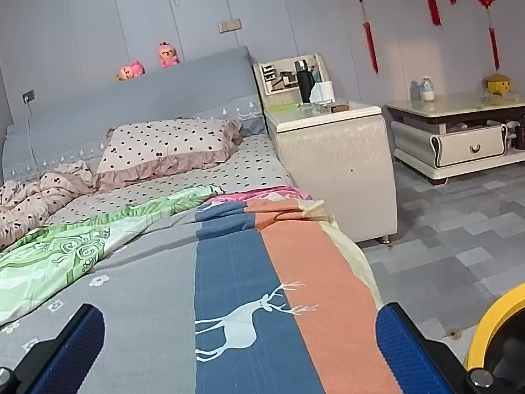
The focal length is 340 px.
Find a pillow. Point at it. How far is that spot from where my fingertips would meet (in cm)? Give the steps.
Where the fingertips would meet: pixel (244, 303), depth ≈ 12.9 cm
Pillow: pixel (158, 148), depth ≈ 173.3 cm
Ahead = object depth − fingertip depth = 173.3 − 12.9 = 160.4 cm
Right of the fingertips ≈ -44.3 cm
Down from the fingertips ≈ -35.8 cm
Straight-line distance = √(ahead² + right² + down²) = √(160.4² + (-44.3)² + (-35.8)²) = 170.2 cm
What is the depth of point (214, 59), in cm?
210.6
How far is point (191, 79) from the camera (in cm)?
206.6
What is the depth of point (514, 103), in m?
1.651
